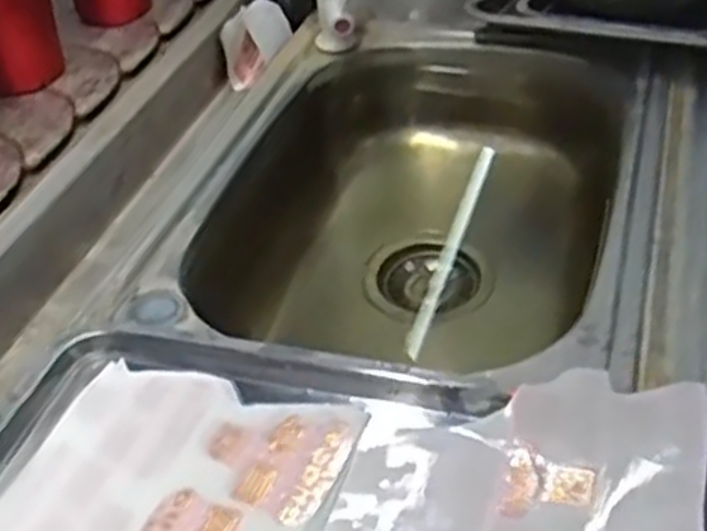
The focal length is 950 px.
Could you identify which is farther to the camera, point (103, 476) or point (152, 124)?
point (152, 124)

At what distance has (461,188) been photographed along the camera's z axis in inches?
32.55

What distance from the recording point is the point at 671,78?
79.9cm

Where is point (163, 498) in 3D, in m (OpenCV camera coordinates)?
(-0.101, 0.123, 0.507)

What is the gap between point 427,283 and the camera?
78.9cm

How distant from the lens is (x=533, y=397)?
0.52 meters

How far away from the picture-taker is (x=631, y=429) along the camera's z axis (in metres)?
0.50

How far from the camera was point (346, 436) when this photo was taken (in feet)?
1.73

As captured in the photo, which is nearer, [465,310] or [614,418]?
[614,418]

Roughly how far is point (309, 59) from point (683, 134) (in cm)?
34.6

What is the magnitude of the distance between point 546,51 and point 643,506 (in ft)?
1.64

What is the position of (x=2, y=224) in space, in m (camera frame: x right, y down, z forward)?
(-0.245, -0.028, 0.658)

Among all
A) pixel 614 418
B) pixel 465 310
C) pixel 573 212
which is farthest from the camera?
pixel 573 212

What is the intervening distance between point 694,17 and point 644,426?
448 millimetres

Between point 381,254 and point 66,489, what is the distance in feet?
1.19

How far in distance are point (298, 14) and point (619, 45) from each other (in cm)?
32.3

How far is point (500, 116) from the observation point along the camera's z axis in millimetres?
897

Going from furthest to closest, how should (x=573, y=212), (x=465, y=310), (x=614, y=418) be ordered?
(x=573, y=212), (x=465, y=310), (x=614, y=418)

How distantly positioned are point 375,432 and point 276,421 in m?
0.06

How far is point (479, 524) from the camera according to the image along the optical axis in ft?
1.57

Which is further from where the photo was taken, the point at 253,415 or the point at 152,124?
the point at 152,124

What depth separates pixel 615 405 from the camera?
1.671ft

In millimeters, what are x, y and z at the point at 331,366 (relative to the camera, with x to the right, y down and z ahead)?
(-13, 59, 557)
